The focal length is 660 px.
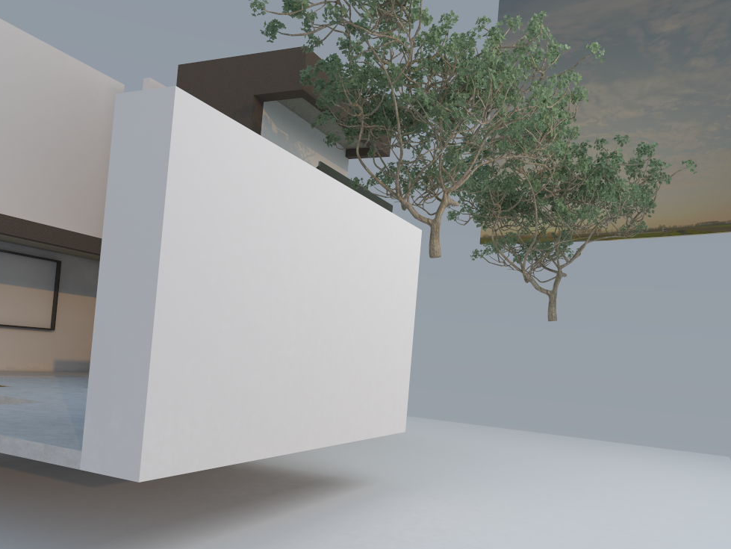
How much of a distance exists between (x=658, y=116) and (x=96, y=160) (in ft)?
50.1

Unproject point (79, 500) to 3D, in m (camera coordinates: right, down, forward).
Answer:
(-2.53, 1.99, 5.66)

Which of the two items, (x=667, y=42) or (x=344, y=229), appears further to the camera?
(x=667, y=42)

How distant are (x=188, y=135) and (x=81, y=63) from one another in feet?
33.0

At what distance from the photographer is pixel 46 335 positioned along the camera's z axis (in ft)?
39.2

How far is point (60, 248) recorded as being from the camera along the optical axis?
37.7 feet

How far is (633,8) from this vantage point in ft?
67.4

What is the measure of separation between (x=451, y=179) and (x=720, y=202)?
11.4 metres

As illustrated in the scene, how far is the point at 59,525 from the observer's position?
4.87 meters

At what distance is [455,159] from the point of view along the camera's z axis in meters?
9.98

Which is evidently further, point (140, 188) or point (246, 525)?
point (246, 525)

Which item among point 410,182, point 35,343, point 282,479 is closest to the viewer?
point 282,479

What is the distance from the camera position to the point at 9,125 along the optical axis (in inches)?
448

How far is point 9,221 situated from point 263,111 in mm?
4644

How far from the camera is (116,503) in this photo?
18.5ft

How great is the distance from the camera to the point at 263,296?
4.89 m

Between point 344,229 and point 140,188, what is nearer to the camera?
point 140,188

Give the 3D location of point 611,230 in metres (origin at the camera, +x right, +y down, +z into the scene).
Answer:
(7.31, -1.30, 19.88)

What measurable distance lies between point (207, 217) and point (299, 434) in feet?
6.73

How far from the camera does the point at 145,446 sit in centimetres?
382

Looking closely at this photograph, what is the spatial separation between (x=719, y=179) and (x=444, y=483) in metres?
14.1

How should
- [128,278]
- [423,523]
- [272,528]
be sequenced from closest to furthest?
[128,278] < [272,528] < [423,523]

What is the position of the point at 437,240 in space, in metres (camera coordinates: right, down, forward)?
(1.06, -0.50, 9.77)
